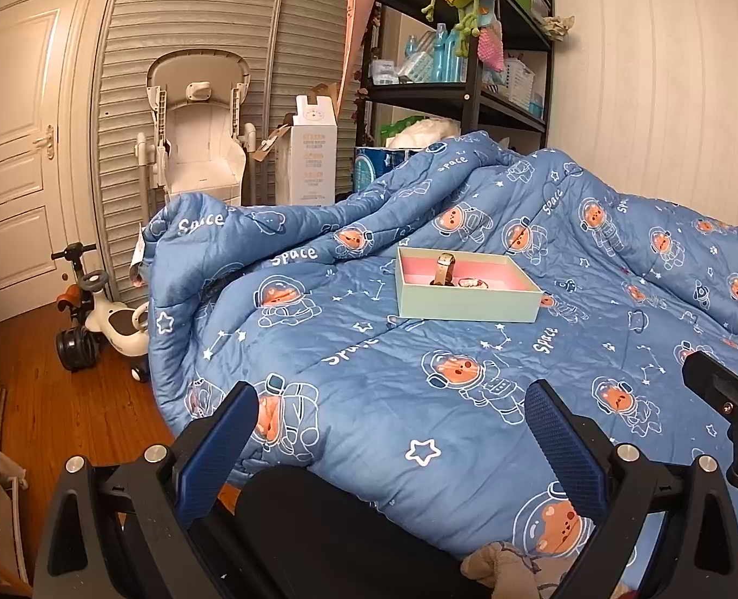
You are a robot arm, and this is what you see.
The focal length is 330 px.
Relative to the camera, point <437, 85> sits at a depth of 85.8 cm.
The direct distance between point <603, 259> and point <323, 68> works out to 172.5 cm.
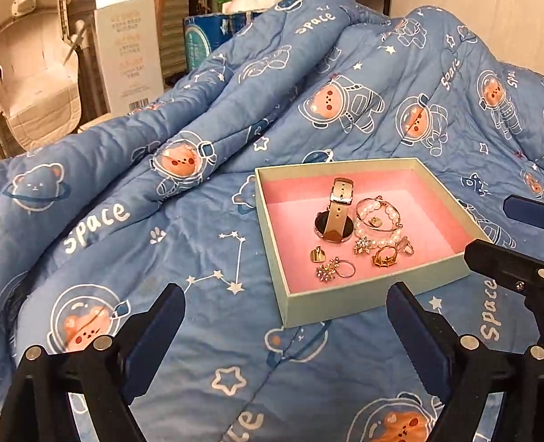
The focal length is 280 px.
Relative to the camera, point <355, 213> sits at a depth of 28.8 cm.
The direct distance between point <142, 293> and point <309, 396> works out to 14.8 cm.
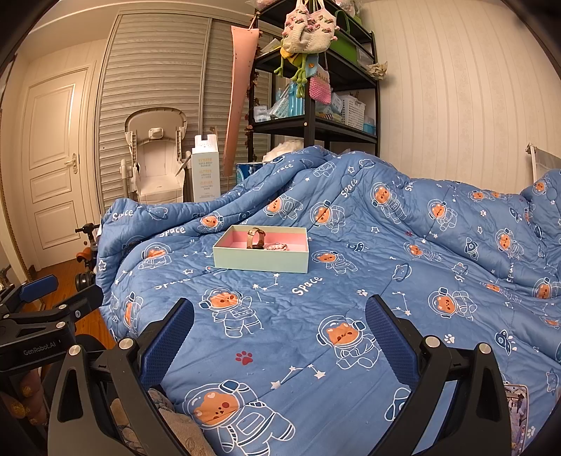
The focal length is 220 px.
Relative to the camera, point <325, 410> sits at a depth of 16.0 cm.
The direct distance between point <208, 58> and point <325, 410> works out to 215.8 cm.
